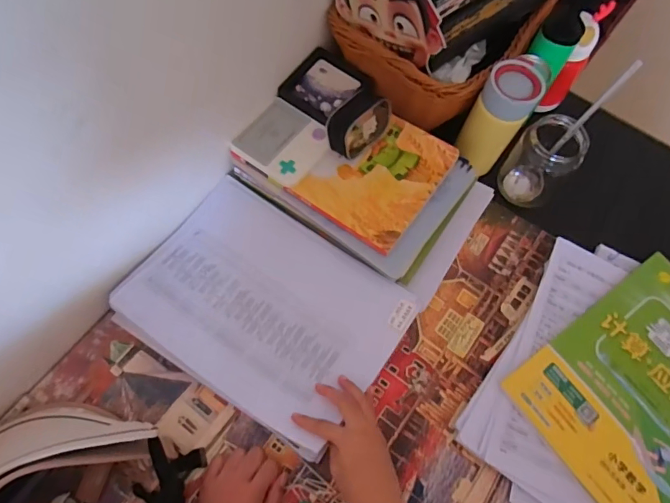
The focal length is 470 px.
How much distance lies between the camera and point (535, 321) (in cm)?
56.3

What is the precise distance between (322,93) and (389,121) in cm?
9.3

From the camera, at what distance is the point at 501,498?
496mm

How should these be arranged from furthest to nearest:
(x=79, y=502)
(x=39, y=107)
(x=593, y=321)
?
(x=593, y=321) > (x=79, y=502) > (x=39, y=107)

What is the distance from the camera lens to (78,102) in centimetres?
40.2

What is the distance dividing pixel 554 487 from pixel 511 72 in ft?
1.491

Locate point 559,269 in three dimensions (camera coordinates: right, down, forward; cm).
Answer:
(28.1, 2.3, 59.0)

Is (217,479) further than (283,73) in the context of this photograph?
No

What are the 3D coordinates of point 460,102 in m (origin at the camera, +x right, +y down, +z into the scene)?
(0.149, -0.177, 0.564)

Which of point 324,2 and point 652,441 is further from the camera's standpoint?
point 324,2

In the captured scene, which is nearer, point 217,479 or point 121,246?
point 217,479

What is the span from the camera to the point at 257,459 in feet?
1.565

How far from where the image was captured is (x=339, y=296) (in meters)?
0.554

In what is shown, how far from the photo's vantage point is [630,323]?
1.838 ft

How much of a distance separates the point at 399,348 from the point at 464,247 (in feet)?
0.533

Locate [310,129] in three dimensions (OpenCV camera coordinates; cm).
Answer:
(-3.1, -15.2, 58.3)

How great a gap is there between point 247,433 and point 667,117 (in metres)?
1.494

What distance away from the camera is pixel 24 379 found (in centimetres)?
49.7

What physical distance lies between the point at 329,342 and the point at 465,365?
0.166 meters

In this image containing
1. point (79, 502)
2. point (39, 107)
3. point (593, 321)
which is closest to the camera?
point (39, 107)

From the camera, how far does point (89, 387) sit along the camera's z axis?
0.523 meters

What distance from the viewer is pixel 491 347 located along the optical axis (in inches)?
22.22
